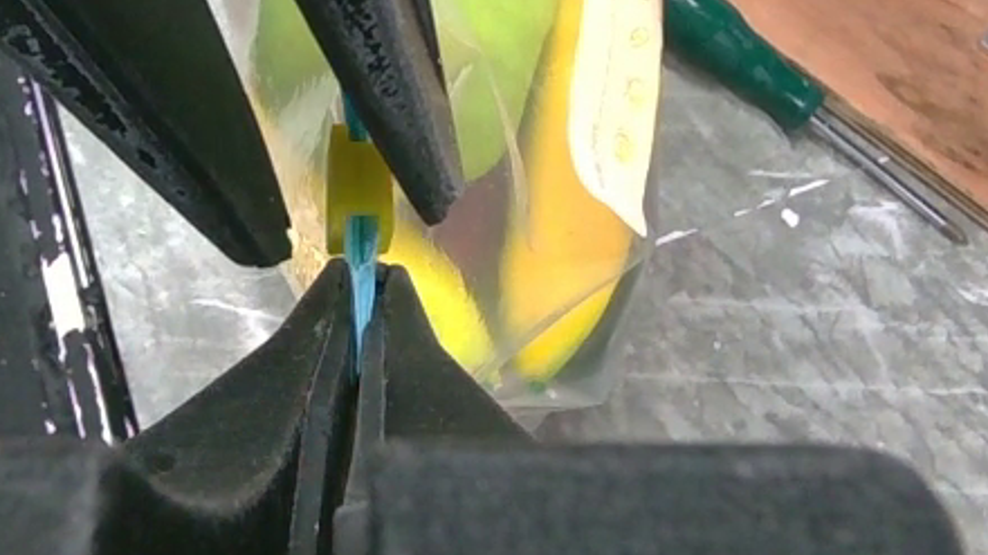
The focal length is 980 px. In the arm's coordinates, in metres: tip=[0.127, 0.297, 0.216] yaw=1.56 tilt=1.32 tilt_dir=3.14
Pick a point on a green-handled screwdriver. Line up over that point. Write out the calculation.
Green-handled screwdriver: at (712, 37)
Where the gripper would land: (366, 284)
Error right in the picture ≈ 0.125 m
Error up in the picture ≈ 0.164 m
Picture right, in the arm's axes = (cos(yaw), sin(yaw)) = (cos(1.56), sin(1.56)) = (0.011, 1.000)
Picture up, in the arm's axes = (-sin(yaw), cos(yaw)) = (-1.000, 0.011)
Move = error right * picture right + error up * picture up = 0.125 * (0.011, 1.000) + 0.164 * (-1.000, 0.011) = (-0.163, 0.127) m
New position = tip + move = (0.127, 0.297) + (-0.163, 0.127) = (-0.036, 0.424) m
Length of the move = sqrt((-0.163)^2 + 0.127^2) = 0.207 m
Lined up before moving (within 0.02 m)? 0.207 >= 0.02, so no
